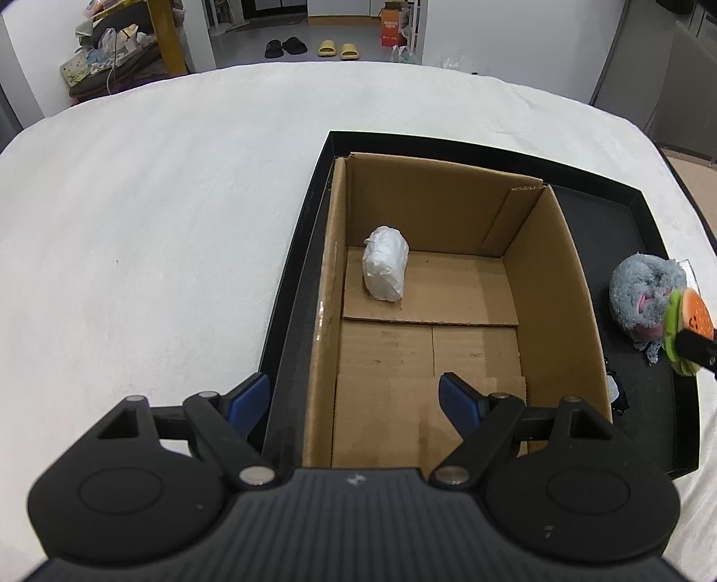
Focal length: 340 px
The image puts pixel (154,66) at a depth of 90.9 cm.
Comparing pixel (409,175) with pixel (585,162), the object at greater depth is pixel (585,162).
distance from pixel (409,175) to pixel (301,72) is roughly 45.8 cm
